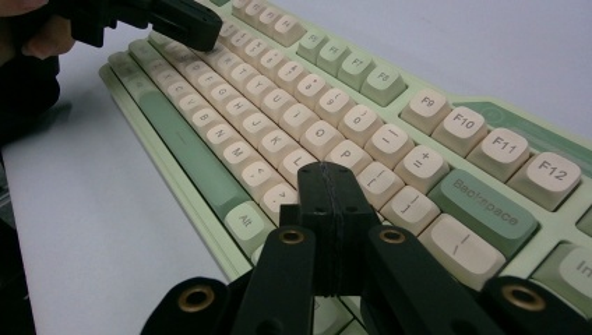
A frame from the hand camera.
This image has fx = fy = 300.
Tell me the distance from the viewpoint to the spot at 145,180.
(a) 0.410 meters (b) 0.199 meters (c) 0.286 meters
b
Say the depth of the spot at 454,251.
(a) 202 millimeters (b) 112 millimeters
b
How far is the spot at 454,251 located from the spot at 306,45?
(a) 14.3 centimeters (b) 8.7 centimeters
a
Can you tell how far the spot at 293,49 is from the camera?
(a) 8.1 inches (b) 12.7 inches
a
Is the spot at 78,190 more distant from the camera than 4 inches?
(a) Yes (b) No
a
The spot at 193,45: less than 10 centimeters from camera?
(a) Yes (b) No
b
